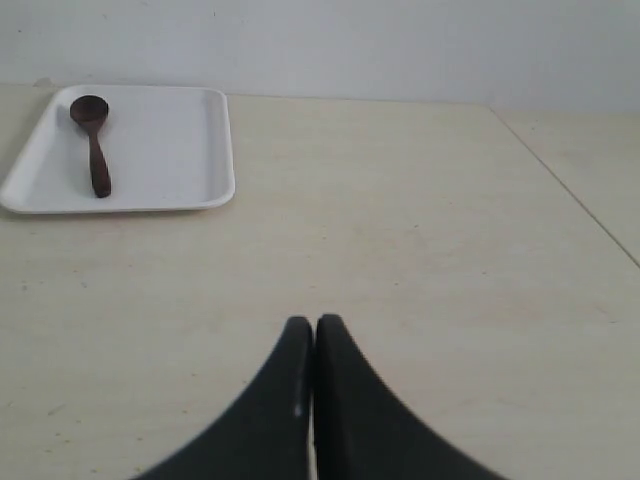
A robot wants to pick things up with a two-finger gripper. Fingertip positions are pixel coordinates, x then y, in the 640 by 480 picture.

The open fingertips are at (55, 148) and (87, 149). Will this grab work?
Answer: No

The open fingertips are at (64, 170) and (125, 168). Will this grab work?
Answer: No

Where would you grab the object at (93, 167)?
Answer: [[78, 146], [111, 144]]

